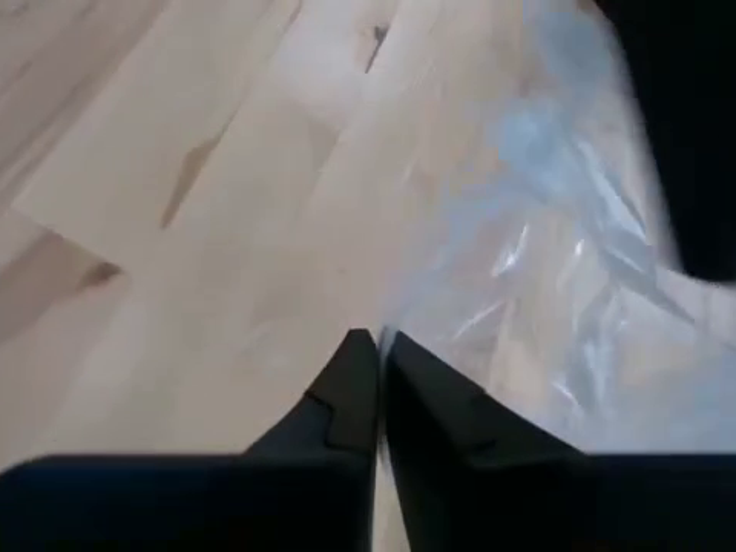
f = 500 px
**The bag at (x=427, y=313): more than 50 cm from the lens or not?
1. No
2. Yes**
1

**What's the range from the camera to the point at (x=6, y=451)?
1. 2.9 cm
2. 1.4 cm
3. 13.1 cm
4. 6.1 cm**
3

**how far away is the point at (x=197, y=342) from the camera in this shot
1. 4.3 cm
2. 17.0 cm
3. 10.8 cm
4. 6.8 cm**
2

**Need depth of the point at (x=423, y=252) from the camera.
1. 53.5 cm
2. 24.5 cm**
2

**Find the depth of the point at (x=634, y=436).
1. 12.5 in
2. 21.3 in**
1

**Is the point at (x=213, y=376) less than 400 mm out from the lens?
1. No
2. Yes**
2

